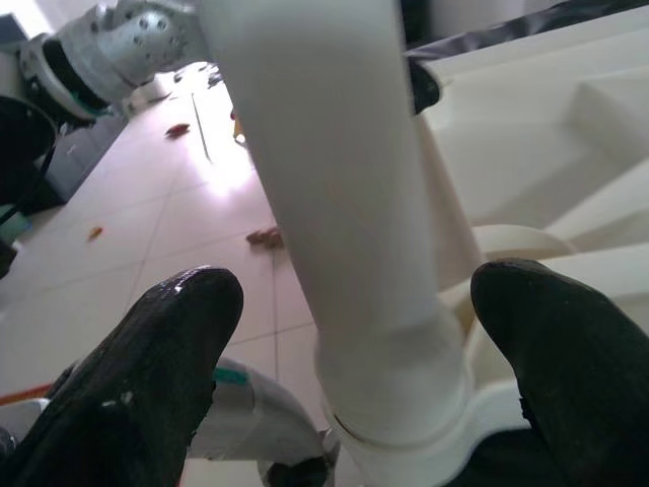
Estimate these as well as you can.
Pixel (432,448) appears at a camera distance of 146mm.
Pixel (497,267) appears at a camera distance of 96mm.
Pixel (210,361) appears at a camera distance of 85mm.
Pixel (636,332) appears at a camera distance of 66mm.
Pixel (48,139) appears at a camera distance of 294mm.
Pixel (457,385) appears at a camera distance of 141mm.
